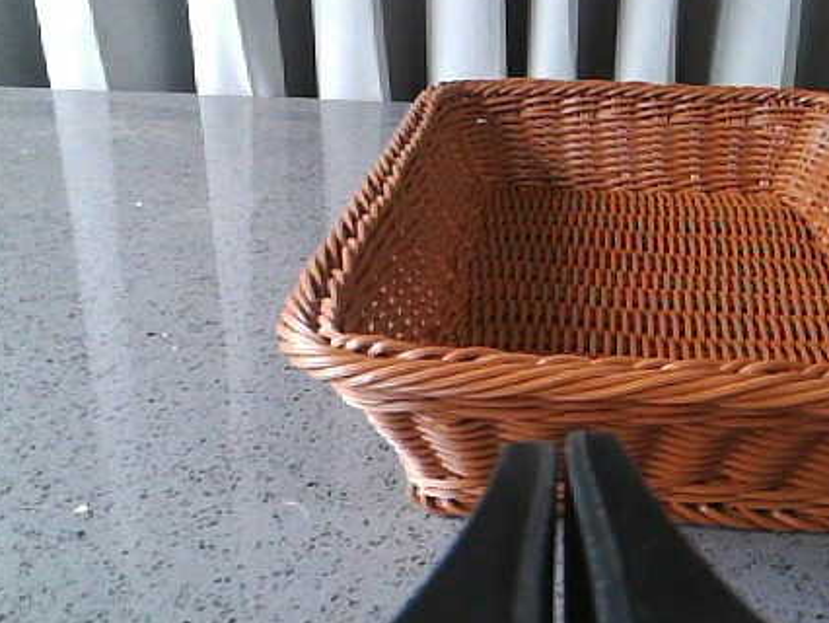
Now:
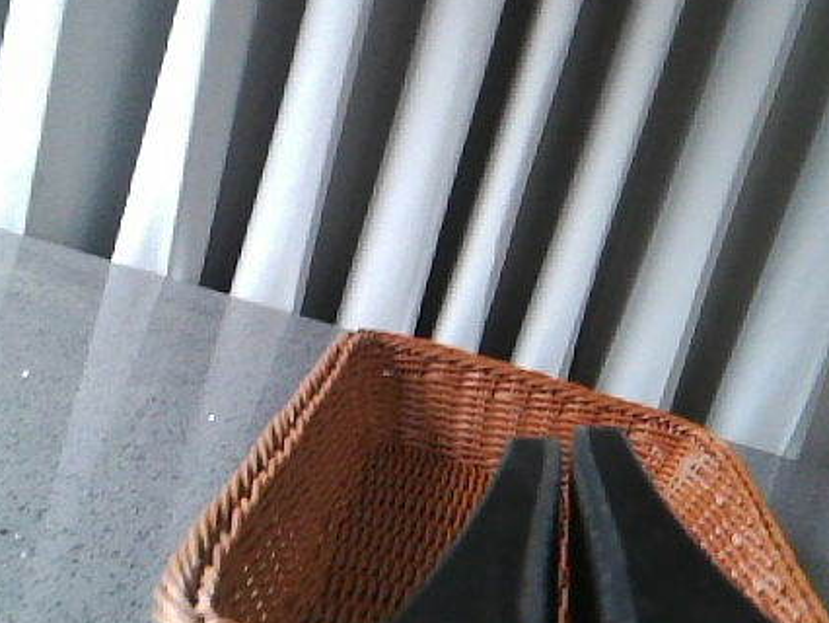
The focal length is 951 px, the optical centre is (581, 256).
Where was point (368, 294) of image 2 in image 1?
[450, 59]
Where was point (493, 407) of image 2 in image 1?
[598, 128]
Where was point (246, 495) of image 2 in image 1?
[352, 235]
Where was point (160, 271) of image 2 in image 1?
[245, 92]
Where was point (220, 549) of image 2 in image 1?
[335, 283]
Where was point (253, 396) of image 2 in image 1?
[362, 178]
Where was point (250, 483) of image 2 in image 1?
[354, 225]
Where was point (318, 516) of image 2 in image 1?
[443, 256]
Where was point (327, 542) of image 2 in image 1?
[460, 279]
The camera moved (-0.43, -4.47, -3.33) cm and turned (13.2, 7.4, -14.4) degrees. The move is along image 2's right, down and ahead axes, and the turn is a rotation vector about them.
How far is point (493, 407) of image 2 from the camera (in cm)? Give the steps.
Same point in image 1: (598, 128)
Lens distortion: small
With the camera's turn undone = (598, 128) rotated by (-13.2, -7.4, 14.4) degrees = (480, 339)
Parallax in y = 339 - 407 = -68 px
Pixels from centre = 339 - 256 = 83 px
Depth = (focal length * move down - pixels from centre * move ahead) / parallax = (951 * (-4.47) - 83 * (-3.33)) / (-68) = (-4250.97 - (-276.39)) / (-68) = -3974.58 / (-68) = 58.4 cm
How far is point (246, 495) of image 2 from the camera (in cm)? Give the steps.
Same point in image 1: (352, 235)
Lens distortion: small
With the camera's turn undone = (352, 235) rotated by (-13.2, -7.4, 14.4) degrees = (198, 382)
Parallax in y = 382 - 495 = -113 px
Pixels from centre = 382 - 256 = 126 px
Depth = (focal length * move down - pixels from centre * move ahead) / parallax = (951 * (-4.47) - 126 * (-3.33)) / (-113) = (-4250.97 - (-419.58)) / (-113) = -3831.39 / (-113) = 33.9 cm
